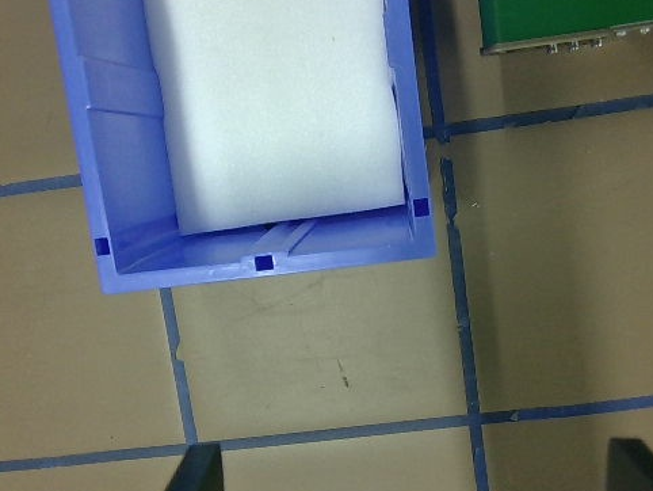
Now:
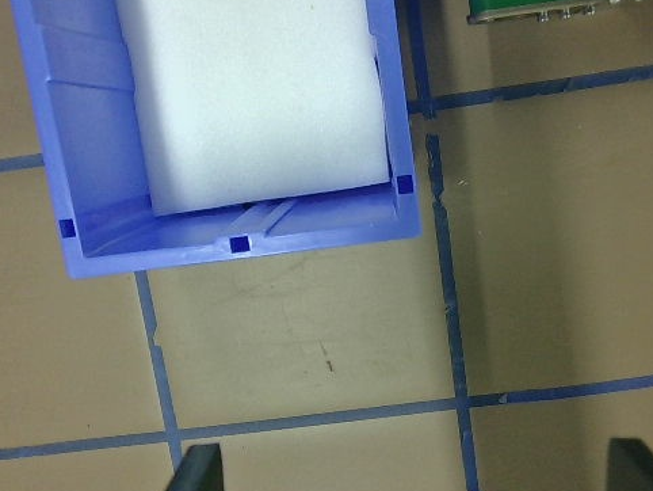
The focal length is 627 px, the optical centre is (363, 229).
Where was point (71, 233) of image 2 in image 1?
[105, 251]
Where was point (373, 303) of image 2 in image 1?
[388, 320]
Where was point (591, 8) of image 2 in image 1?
[598, 41]
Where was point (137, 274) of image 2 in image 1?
[162, 291]
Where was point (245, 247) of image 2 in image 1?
[269, 266]
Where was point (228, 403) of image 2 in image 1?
[246, 417]
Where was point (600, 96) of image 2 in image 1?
[608, 123]
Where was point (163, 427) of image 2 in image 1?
[183, 440]
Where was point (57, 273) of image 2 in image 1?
[85, 289]
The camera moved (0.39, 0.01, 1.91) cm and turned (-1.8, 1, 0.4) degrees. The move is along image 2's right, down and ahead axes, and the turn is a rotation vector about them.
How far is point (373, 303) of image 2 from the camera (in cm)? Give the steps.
Match in image 1: (388, 320)
Lens distortion: small
Without the rotation = (388, 320) rotated by (1.8, -1, -0.4) degrees = (378, 300)
Disparity in x = 378 − 373 = 5 px, too small to triangulate
Estimated depth ≈ 49.6 cm
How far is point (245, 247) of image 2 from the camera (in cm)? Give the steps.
Match in image 1: (269, 266)
Lens distortion: small
Without the rotation = (269, 266) rotated by (1.8, -1, -0.4) degrees = (258, 247)
Disparity in x = 258 − 245 = 13 px
Pixels from centre = 258 − 363 = -105 px
Depth = (focal length × move right − pixels from centre × move ahead) / disparity = (627 × 0.39 − (-105) × 1.91) / 13 = (244.53 − (-200.55)) / 13 = 445.08 / 13 = 34.2 cm
